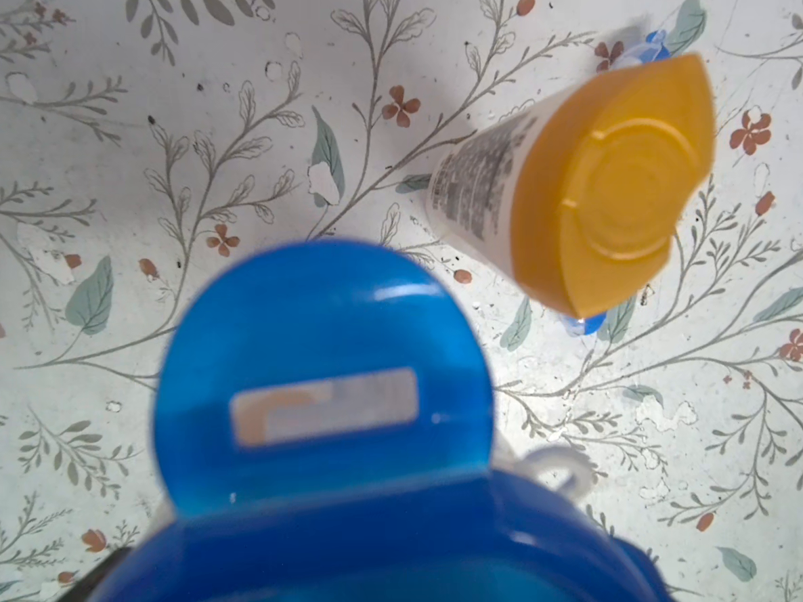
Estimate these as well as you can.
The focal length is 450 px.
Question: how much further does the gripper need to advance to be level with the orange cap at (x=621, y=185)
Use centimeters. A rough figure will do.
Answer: Close to 2 cm.

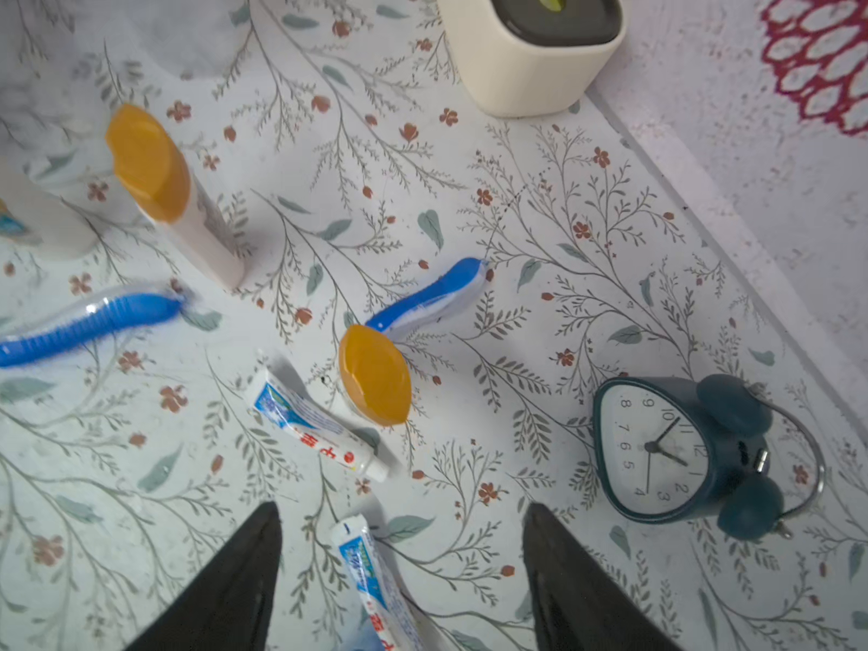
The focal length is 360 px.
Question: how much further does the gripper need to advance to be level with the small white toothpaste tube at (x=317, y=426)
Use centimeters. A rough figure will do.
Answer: Close to 12 cm.

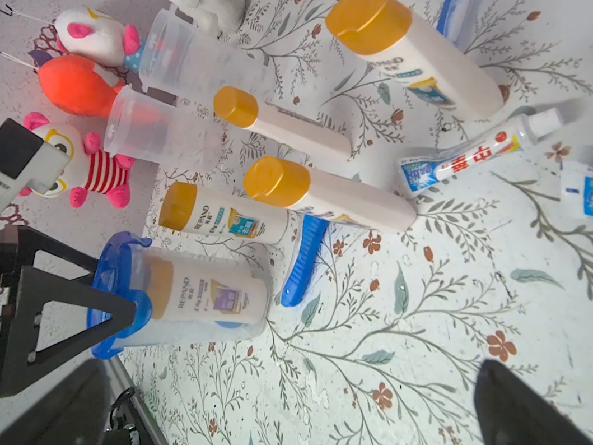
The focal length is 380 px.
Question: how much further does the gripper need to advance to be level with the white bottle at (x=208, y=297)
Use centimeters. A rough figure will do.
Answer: Close to 18 cm.

